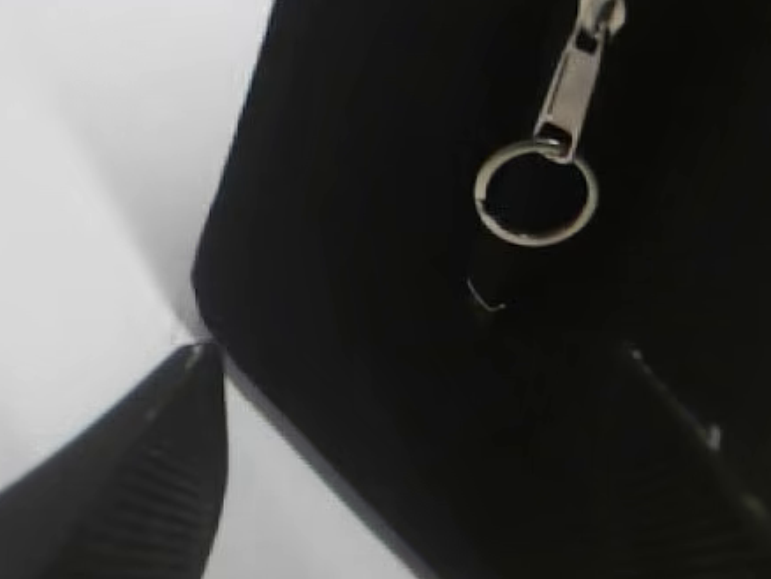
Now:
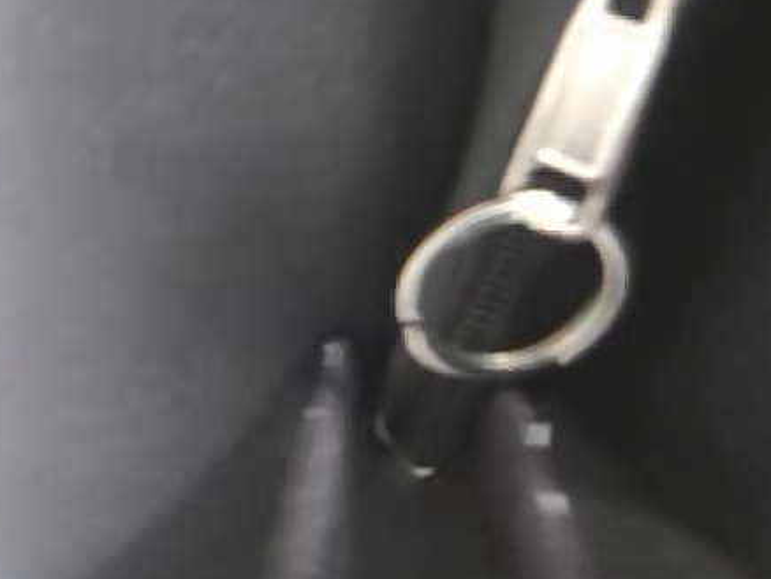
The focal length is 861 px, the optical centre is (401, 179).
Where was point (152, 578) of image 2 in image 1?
on the gripper
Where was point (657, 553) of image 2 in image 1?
on the gripper
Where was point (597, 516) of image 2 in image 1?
on the gripper
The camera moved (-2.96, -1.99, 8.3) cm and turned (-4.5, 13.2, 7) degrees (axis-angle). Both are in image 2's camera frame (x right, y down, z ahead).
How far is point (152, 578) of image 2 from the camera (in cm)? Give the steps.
Same point in image 1: it moves with the camera, so can't triangulate
Estimated depth ≈ 6.7 cm
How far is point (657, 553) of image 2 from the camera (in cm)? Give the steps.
Same point in image 1: it moves with the camera, so can't triangulate
Estimated depth ≈ 7.1 cm
